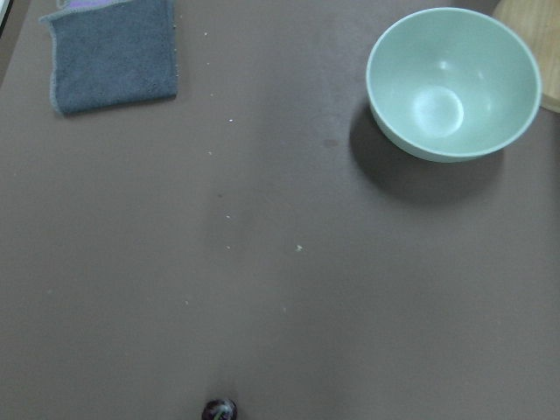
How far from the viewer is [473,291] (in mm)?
330

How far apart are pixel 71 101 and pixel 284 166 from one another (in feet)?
0.710

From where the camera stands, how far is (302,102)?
384 millimetres

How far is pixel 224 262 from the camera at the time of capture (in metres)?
0.350

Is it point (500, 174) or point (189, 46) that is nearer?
point (500, 174)

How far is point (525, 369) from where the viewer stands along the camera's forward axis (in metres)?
0.312

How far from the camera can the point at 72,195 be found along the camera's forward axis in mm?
377

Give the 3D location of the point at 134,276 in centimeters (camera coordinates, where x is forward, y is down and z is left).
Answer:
(35.3, 5.9, 12.8)

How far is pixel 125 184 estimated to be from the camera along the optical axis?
14.80 inches

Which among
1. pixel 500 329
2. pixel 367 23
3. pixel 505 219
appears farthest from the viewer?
pixel 367 23

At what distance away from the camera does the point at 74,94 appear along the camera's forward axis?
1.282 ft

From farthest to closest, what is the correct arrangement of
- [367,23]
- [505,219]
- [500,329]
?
[367,23] → [505,219] → [500,329]

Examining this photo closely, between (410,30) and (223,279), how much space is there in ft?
0.870

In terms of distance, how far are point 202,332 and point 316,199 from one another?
0.491 feet

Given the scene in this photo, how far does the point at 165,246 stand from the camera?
0.358 metres

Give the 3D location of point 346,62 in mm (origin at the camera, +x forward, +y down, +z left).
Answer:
(392, -142, -63)

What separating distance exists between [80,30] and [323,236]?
325mm

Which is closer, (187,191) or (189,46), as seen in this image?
(187,191)

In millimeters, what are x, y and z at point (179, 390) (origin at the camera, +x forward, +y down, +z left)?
(326, 147, 82)

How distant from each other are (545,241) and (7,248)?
0.471 metres

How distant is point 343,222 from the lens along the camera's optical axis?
352 millimetres

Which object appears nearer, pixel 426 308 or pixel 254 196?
pixel 426 308

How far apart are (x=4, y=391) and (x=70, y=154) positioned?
21.3cm
